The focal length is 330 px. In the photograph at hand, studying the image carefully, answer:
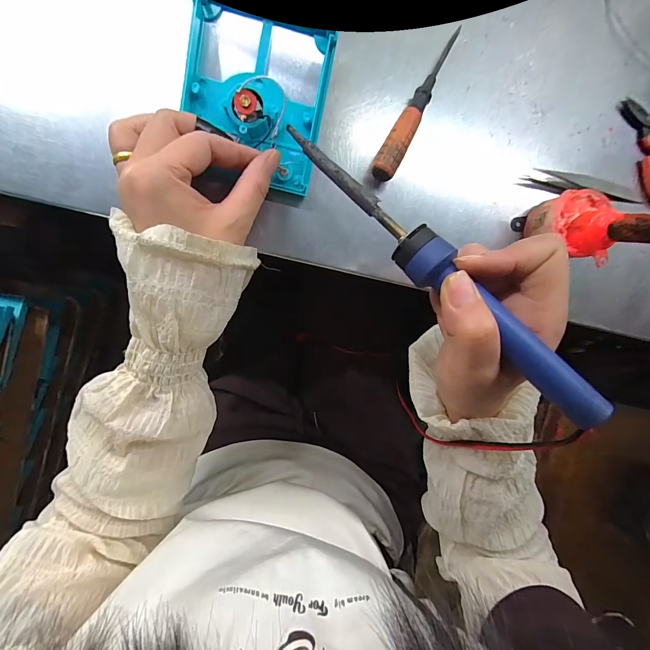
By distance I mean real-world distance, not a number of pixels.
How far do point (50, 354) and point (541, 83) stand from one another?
1.846 feet

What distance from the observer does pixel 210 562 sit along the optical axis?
0.227m

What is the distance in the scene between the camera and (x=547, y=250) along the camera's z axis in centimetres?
15.7

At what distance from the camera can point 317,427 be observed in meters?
0.423

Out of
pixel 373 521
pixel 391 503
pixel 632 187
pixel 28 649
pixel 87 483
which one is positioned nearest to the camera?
pixel 28 649

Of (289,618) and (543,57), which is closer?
(289,618)

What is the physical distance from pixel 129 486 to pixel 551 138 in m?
0.420

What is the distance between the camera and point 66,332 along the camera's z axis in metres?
0.409

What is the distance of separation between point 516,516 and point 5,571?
0.359m

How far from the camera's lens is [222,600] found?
18.5cm

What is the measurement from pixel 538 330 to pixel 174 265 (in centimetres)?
19.8

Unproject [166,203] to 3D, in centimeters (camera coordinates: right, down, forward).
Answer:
(-8.7, -6.7, 17.8)

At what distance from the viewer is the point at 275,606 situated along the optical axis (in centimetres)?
19.5

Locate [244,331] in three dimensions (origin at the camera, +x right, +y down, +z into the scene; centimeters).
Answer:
(-11.1, 0.8, 44.9)

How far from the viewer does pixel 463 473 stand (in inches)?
9.61

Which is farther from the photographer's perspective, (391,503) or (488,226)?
(391,503)

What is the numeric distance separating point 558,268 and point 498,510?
0.187 m

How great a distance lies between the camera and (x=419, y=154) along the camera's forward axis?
0.833ft

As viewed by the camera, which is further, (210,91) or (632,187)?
(632,187)

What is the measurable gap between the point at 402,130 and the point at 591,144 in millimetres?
166

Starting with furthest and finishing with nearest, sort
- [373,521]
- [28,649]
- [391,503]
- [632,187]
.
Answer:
[391,503]
[373,521]
[632,187]
[28,649]

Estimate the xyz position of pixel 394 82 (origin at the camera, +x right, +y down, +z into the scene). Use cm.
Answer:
(5.3, -18.6, 24.9)

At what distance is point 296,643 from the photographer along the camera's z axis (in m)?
0.180
